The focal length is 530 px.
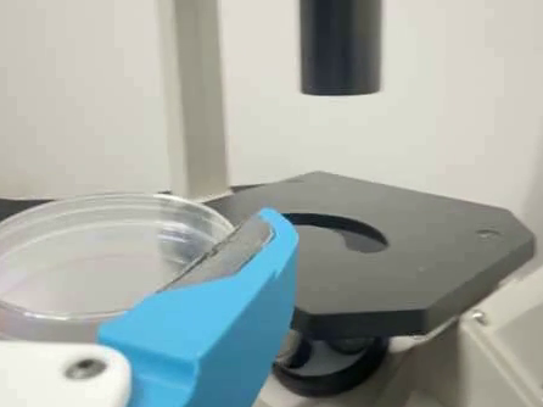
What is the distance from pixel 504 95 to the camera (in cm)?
41.3

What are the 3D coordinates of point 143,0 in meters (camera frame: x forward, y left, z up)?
(1.001, 0.245, 0.388)

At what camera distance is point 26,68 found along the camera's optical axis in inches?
42.86

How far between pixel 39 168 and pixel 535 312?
1.14m

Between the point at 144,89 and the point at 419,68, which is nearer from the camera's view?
the point at 419,68

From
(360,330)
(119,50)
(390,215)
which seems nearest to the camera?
(360,330)

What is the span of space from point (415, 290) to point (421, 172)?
27.4 cm

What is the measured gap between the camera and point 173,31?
1.197 feet

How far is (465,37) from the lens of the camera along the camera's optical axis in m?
0.43

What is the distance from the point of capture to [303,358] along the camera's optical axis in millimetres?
300

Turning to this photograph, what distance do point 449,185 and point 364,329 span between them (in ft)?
0.93

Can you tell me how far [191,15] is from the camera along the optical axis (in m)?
0.37

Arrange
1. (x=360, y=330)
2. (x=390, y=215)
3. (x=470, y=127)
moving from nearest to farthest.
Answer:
(x=360, y=330) < (x=390, y=215) < (x=470, y=127)

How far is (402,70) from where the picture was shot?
48.1cm

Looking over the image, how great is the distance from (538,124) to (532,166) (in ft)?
0.10

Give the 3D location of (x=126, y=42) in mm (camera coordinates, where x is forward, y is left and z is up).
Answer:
(1035, 286, 318)

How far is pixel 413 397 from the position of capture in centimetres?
25.7

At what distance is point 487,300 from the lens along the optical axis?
0.24 meters

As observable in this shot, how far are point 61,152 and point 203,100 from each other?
2.809ft

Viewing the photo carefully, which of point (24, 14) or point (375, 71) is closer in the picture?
point (375, 71)

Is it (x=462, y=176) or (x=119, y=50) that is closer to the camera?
(x=462, y=176)

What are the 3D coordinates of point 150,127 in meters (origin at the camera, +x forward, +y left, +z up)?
(1.093, 0.250, 0.158)
